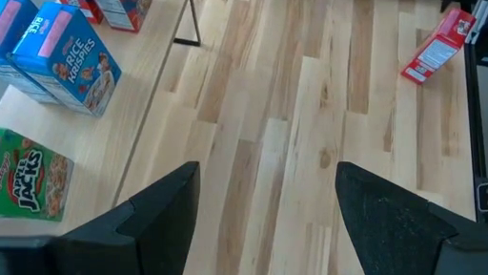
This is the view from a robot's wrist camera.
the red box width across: 4.8 centimeters
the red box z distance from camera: 49.2 centimeters
